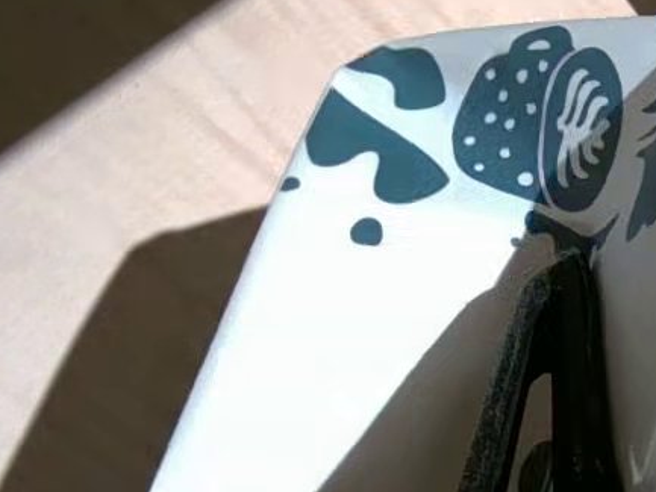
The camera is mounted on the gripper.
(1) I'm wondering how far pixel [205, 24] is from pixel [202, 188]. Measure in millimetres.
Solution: About 46 mm
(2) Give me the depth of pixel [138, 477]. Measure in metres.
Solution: About 0.243 m
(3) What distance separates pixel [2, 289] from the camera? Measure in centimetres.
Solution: About 24.3 cm
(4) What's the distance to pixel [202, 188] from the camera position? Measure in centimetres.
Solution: About 26.7 cm
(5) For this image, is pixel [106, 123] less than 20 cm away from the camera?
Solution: Nope
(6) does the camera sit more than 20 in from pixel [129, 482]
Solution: Nope
